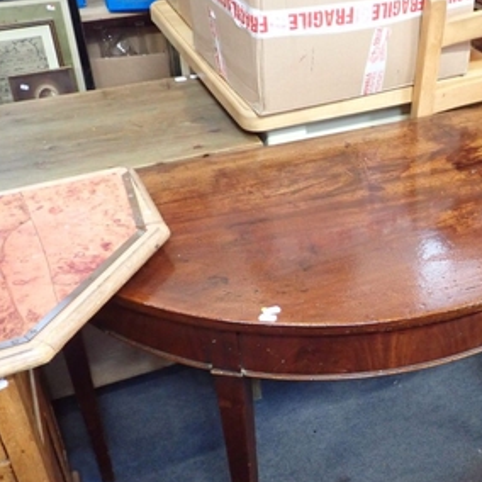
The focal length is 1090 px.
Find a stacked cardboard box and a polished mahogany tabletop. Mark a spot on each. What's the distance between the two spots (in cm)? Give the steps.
Stacked cardboard box: at (318, 33), depth: about 226.9 cm
Polished mahogany tabletop: at (372, 252), depth: about 209.3 cm
Offset across the image: about 47.1 cm
Depth offset = 226.9 - 209.3 = 17.6 cm
Total distance = sqrt(offset across the image^2 + depth offset^2) = sqrt(47.1^2 + 17.6^2) = 50.3 cm
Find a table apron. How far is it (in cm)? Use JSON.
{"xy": [341, 343], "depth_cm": 197.6}
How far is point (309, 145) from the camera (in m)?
2.424
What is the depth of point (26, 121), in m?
2.516
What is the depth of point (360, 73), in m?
2.388
